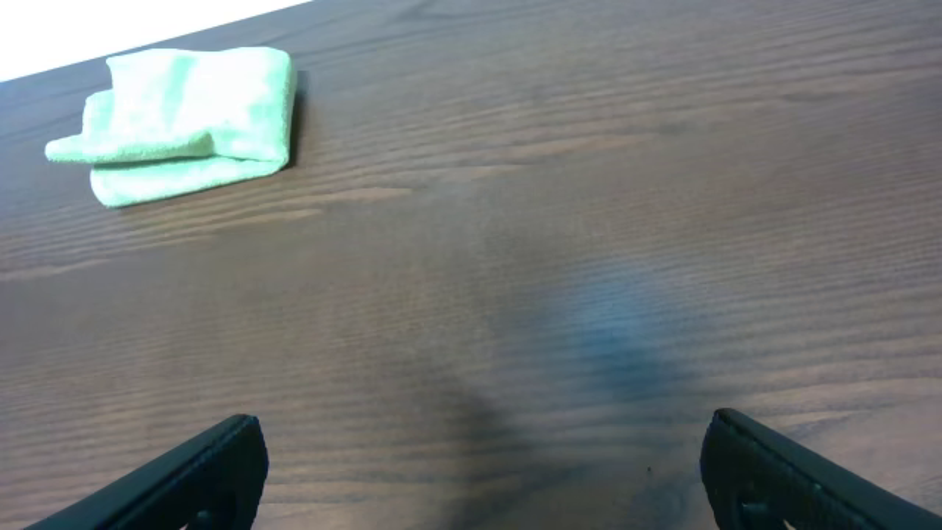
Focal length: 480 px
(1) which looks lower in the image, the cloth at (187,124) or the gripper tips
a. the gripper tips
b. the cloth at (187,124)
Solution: a
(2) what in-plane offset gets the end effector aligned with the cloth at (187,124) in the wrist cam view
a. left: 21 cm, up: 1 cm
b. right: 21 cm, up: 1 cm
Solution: a
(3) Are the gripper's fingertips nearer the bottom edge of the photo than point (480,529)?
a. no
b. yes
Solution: a
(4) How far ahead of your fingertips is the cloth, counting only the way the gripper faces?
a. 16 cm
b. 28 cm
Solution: b
